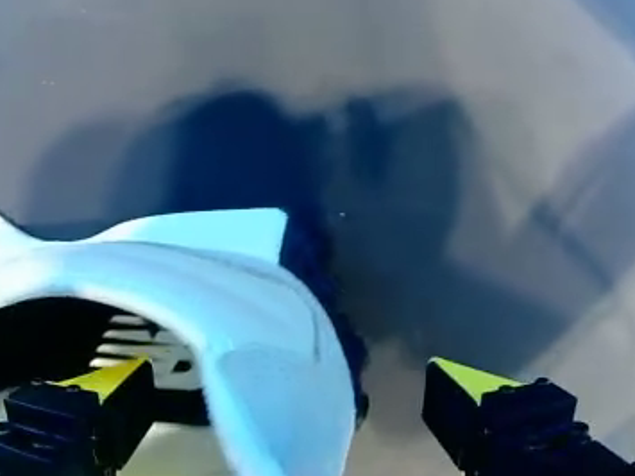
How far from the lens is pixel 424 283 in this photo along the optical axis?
0.179 metres

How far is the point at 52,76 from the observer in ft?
0.445

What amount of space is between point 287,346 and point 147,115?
12.2cm

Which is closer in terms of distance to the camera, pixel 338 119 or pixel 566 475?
pixel 566 475

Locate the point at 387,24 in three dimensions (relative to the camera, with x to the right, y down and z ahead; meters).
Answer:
(0.035, -0.102, 0.159)

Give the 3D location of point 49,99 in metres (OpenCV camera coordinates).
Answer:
(-0.126, -0.065, 0.137)

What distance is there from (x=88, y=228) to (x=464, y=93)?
0.192 meters

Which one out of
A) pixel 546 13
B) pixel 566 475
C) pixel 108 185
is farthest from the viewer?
pixel 546 13

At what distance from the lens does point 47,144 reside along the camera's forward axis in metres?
0.141

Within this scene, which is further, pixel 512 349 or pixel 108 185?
pixel 512 349

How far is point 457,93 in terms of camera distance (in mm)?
169

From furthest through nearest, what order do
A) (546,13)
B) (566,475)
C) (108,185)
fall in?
1. (546,13)
2. (108,185)
3. (566,475)

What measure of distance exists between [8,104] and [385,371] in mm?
236

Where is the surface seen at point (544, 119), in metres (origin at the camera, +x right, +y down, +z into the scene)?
(0.131, -0.066, 0.180)

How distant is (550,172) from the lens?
185mm

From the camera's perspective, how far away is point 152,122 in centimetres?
14.9

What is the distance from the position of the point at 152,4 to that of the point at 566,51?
0.237 m

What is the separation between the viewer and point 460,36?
0.166m

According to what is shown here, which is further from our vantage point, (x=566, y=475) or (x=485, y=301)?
(x=485, y=301)

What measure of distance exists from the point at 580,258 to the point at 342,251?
0.158m

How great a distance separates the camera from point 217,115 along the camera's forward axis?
6.02 inches

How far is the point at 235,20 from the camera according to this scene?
148 mm

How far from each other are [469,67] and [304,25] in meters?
0.086
